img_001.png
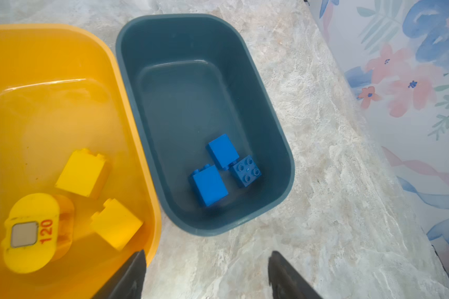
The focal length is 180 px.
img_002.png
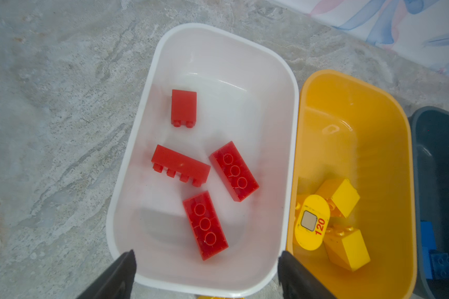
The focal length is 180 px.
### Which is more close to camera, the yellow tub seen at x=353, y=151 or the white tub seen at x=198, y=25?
the white tub

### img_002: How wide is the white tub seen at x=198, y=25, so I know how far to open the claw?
16.3 cm

